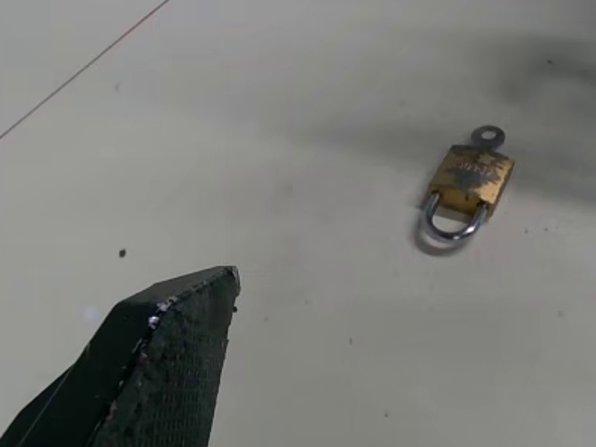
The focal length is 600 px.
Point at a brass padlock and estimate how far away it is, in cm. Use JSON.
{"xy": [468, 184], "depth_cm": 19.6}
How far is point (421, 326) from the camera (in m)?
0.17
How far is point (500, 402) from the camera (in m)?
0.15
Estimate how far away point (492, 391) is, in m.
0.15
